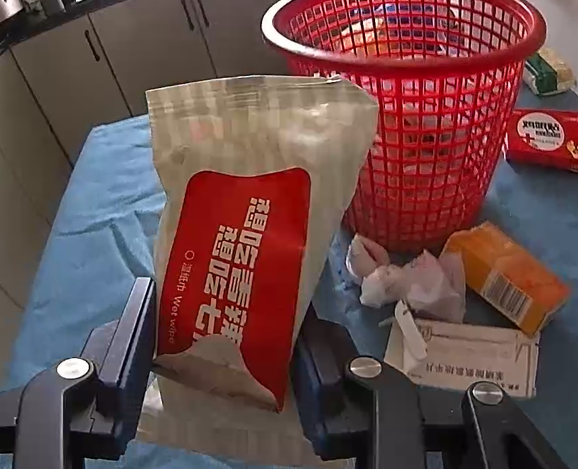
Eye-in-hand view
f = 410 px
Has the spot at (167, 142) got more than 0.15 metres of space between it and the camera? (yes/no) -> No
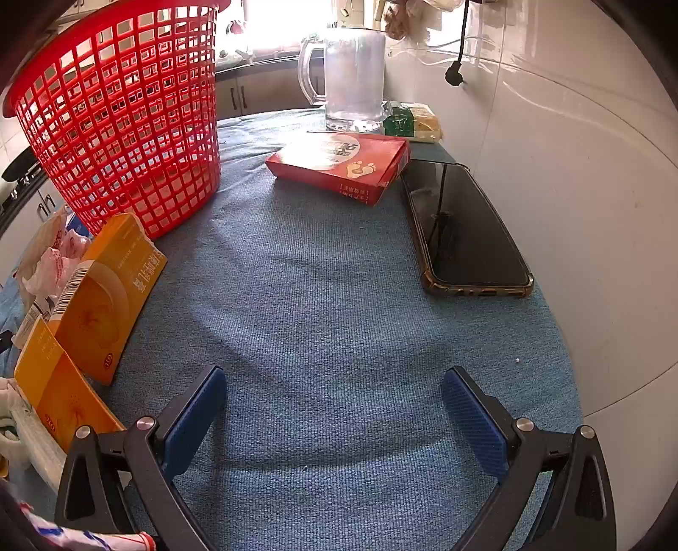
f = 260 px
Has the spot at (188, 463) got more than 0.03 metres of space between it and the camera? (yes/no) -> Yes
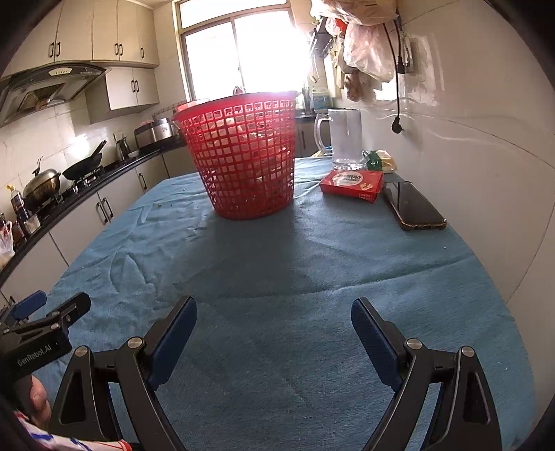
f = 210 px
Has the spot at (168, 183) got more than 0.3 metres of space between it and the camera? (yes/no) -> Yes
